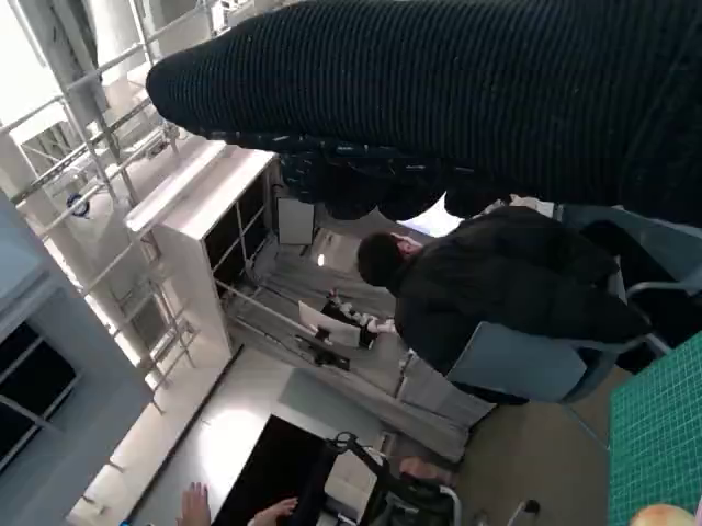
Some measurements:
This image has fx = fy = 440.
Q1. Estimate the distance from the camera to pixel 569,125.
A1. Around 2.4 inches

Q2. How far is the seated person near 505,285 from where the picture was taken?
A2. Around 34.7 inches

Q3. For this image, determine the depth of the glove near 461,99.
A3. Around 2.5 inches

Q4. From where this photo was taken, how far away is pixel 382,16?
A4. Around 2.7 inches

Q5. Between the seated person near 505,285 and the glove near 461,99, how far is it?
A5. Around 34.4 inches

Q6. If you measured straight from pixel 641,60 to pixel 461,122 with a ruler, what would you get?
A6. Around 0.9 inches

Q7. Is the separation between pixel 553,110 and the camera under 3 inches? Yes or no?
A7. Yes

Q8. I want to know how far pixel 641,60 is from the camera.
A8. Around 2.1 inches

